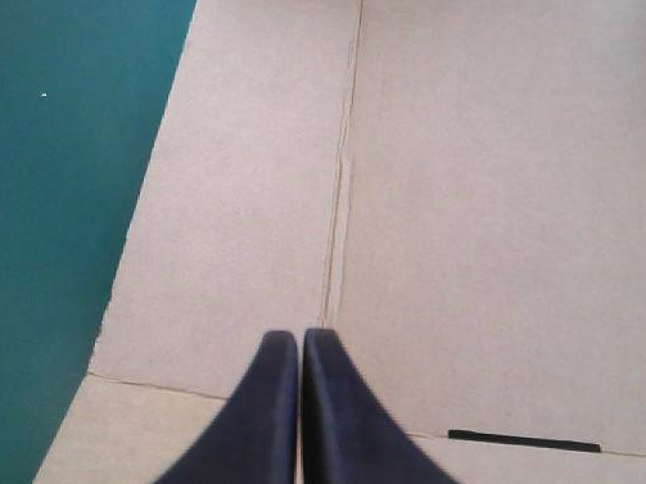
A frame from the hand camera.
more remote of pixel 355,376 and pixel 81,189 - Pixel 81,189
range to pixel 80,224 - 14.9 in
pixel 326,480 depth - 2.9 in
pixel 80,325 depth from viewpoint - 12.8 in
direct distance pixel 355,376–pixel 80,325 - 10.3 in
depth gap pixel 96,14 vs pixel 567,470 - 12.5 in
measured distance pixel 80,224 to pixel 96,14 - 11.1 in
